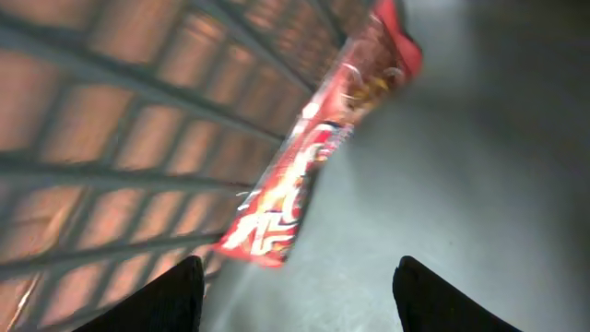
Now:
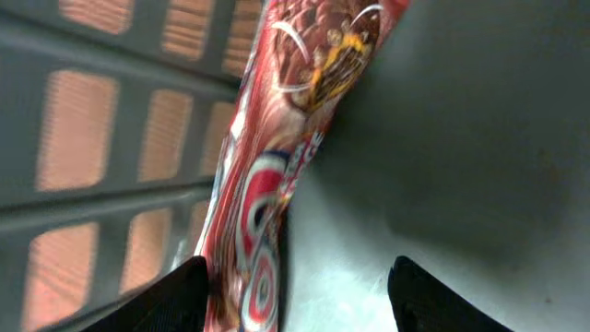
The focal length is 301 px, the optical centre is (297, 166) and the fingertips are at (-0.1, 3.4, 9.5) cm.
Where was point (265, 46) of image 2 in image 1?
[339, 74]
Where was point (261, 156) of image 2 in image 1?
[322, 123]
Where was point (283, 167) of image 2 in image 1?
[333, 131]
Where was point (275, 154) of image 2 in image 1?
[330, 124]
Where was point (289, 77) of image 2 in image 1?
[348, 91]
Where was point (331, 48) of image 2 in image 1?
[371, 83]
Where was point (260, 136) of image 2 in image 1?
[325, 114]
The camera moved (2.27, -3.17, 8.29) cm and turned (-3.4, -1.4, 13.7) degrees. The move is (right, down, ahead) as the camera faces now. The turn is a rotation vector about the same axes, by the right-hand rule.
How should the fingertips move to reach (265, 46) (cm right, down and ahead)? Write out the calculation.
Match in image 1: (339, 74)
Lens distortion: small
With the camera's turn undone = (339, 74) rotated by (3.4, 1.4, -13.7) degrees = (322, 45)
Disparity in x = 322 - 265 = 57 px
Pixels from centre = 322 - 297 = 25 px
Depth = (focal length * move right - pixels from centre * move ahead) / disparity = (301 * 2.27 - 25 * 8.29) / 57 = (683.27 - 207.25) / 57 = 476.02 / 57 = 8.4 cm
Right of the camera = (x - centre x) * depth / focal length = (265 - 297) * 8.4 / 301 = -0.9 cm
Down from the camera = (y - centre y) * depth / focal length = (46 - 166) * 8.4 / 301 = -3.3 cm
From the fingertips = (right, down, depth) - fingertips = (-0.9, -3.3, 8.4) - (-0.1, 3.4, 9.5) = (-0.8, -6.7, -1.1) cm
Would the fingertips close on that exact spot? no
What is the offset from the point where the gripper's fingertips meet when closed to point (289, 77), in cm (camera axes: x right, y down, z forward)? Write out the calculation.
Match in image 1: (348, 91)
Lens distortion: small
With the camera's turn undone = (348, 91) rotated by (3.4, 1.4, -13.7) degrees = (335, 60)
Disparity in x = 335 - 289 = 46 px
Pixels from centre = 335 - 297 = 38 px
Depth = (focal length * move right - pixels from centre * move ahead) / disparity = (301 * 2.27 - 38 * 8.29) / 46 = (683.27 - 315.02) / 46 = 368.25 / 46 = 8.0 cm
Right of the camera = (x - centre x) * depth / focal length = (289 - 297) * 8.0 / 301 = -0.2 cm
Down from the camera = (y - centre y) * depth / focal length = (77 - 166) * 8.0 / 301 = -2.4 cm
From the fingertips = (right, down, depth) - fingertips = (-0.2, -2.4, 8.0) - (-0.1, 3.4, 9.5) = (-0.1, -5.8, -1.5) cm
Would the fingertips close on that exact spot? no
